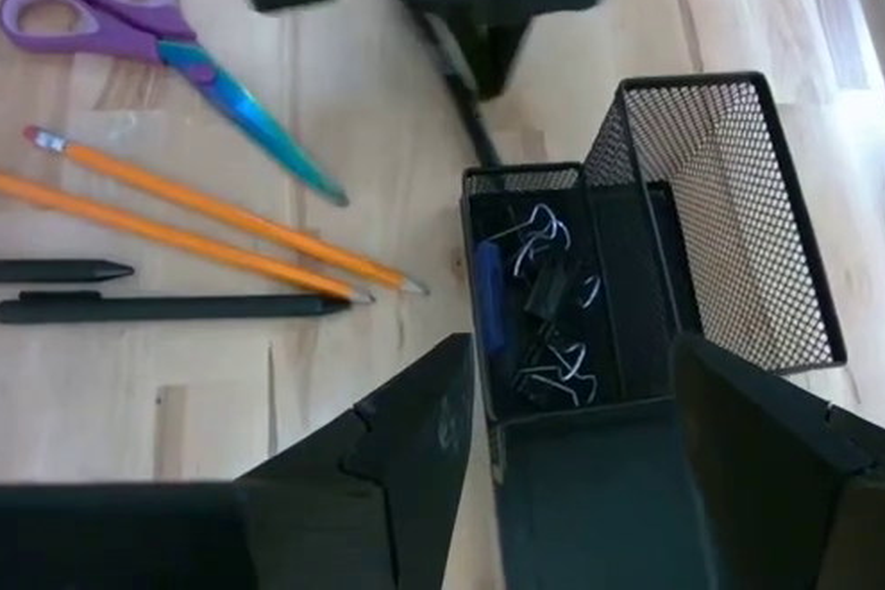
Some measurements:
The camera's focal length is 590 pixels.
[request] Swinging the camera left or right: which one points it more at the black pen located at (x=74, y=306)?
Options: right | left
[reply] left
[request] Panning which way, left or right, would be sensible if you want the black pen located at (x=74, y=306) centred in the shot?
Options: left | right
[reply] left
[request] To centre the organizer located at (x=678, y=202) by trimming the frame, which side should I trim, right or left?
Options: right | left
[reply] left
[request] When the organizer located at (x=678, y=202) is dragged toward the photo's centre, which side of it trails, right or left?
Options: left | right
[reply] right
